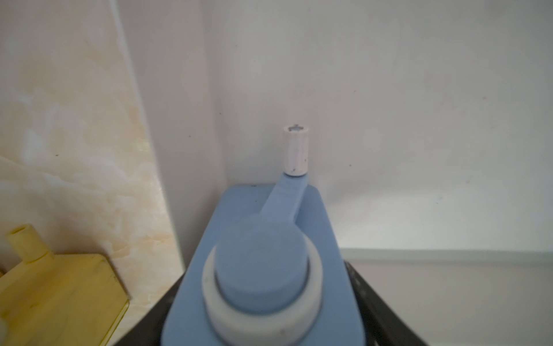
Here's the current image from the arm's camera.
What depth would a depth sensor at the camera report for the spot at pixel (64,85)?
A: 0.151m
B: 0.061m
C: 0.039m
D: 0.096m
D
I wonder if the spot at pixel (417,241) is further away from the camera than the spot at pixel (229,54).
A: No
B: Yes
B
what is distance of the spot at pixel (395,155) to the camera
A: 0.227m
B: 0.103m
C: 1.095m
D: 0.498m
B
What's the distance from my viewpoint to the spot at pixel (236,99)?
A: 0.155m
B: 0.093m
B
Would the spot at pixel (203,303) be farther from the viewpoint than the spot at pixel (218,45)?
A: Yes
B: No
B
